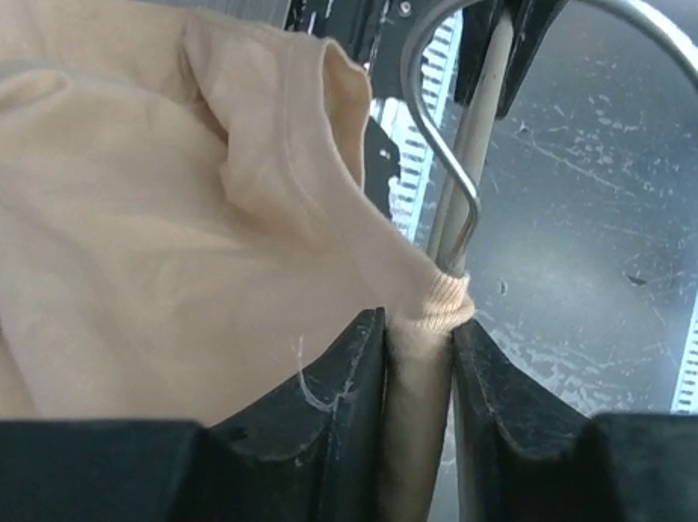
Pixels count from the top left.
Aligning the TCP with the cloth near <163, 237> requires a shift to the left.
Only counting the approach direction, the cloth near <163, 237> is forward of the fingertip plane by 13cm.
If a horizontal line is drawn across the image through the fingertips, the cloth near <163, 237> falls above it.
